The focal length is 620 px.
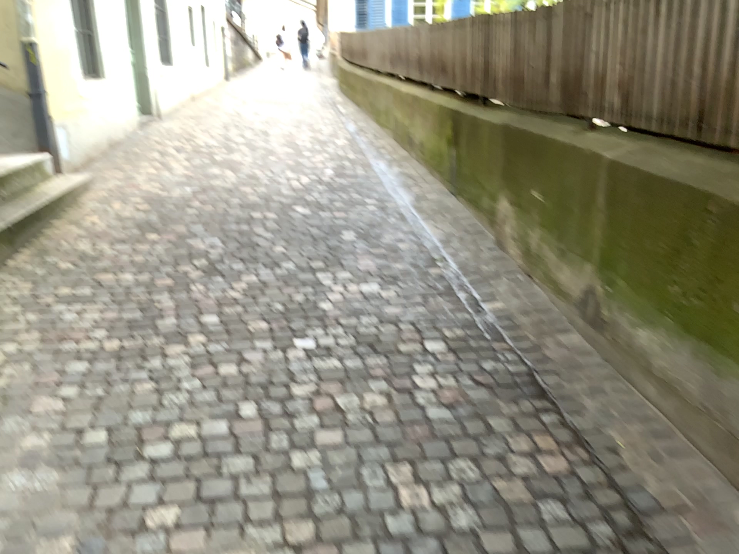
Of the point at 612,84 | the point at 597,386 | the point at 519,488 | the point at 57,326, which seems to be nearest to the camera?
the point at 519,488

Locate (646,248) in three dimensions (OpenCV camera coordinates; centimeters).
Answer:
(106, -11, 230)

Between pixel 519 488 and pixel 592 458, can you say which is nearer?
pixel 519 488

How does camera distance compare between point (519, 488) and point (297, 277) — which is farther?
point (297, 277)

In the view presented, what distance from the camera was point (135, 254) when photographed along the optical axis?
387 centimetres

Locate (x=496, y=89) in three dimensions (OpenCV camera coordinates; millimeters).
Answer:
(942, -1328, 4355)

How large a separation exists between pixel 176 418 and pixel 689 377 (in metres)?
1.82

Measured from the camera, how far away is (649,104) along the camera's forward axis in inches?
96.7

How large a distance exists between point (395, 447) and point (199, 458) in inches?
26.3

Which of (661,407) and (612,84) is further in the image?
(612,84)

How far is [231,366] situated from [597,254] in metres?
1.65

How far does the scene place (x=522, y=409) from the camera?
2.38 meters

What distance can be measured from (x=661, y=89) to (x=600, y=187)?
443 mm

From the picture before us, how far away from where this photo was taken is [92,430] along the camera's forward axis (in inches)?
86.3

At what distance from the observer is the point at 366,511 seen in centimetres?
186

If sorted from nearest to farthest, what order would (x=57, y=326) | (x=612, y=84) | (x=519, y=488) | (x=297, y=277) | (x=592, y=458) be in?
(x=519, y=488)
(x=592, y=458)
(x=612, y=84)
(x=57, y=326)
(x=297, y=277)

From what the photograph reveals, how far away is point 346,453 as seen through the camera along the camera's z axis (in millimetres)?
2113

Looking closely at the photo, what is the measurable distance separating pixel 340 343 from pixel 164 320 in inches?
35.1

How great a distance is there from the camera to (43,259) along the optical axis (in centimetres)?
376

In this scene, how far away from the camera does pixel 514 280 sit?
3.56 meters

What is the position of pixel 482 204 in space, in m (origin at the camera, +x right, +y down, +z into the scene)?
(0.87, -0.53, 4.48)

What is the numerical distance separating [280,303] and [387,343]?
687mm

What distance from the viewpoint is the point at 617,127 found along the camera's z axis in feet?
8.95
